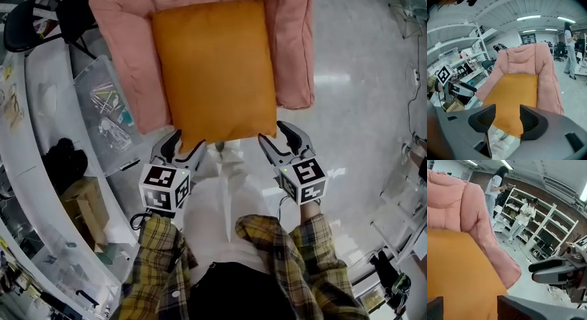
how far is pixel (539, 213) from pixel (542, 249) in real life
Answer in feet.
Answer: Best guess: 5.3 feet.
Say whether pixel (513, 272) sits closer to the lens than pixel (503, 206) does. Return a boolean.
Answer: True
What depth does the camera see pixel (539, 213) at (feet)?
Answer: 13.5 feet or so.
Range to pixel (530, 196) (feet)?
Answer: It's roughly 13.4 feet from the lens.
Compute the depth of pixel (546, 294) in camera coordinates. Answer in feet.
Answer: Looks like 6.3 feet.
